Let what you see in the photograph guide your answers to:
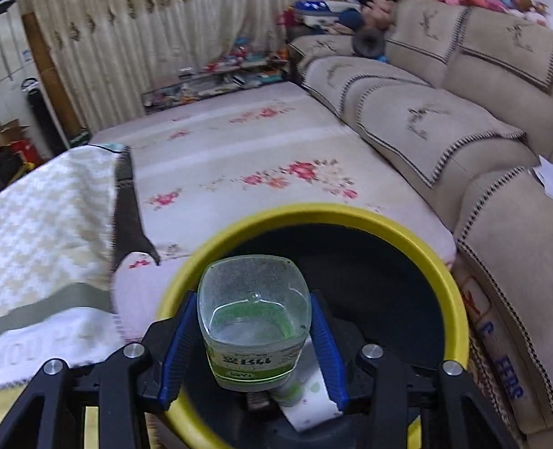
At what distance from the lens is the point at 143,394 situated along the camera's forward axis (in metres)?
0.059

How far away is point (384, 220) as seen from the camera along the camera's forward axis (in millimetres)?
239

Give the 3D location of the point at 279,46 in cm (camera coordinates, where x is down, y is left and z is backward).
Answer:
(-170.9, -6.1, -228.6)

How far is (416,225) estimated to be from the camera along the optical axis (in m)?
0.855

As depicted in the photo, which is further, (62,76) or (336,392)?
(62,76)

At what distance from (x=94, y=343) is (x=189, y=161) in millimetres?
1302

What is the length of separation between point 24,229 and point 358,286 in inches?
14.80

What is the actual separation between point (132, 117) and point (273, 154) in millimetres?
1883

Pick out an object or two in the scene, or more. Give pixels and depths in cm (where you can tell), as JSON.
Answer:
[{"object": "green label", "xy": [253, 372], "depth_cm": 11.7}, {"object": "paper scrap", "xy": [311, 409]}, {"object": "yellow-rimmed trash bin", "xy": [455, 295], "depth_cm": 17.6}, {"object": "beige sofa", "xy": [505, 150]}]

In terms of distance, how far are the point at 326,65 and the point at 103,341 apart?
1765 millimetres

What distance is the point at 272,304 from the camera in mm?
120

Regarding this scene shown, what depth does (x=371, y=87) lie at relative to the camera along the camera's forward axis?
3.737 feet

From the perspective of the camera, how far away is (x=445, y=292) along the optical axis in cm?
18.2

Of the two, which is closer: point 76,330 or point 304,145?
point 76,330

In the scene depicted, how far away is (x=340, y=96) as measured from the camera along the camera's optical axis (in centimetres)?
133.0

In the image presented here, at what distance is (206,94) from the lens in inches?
82.09

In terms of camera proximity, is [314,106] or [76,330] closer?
[76,330]

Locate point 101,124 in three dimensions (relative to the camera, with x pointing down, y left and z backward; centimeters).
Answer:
(-102.0, 172.3, -225.4)
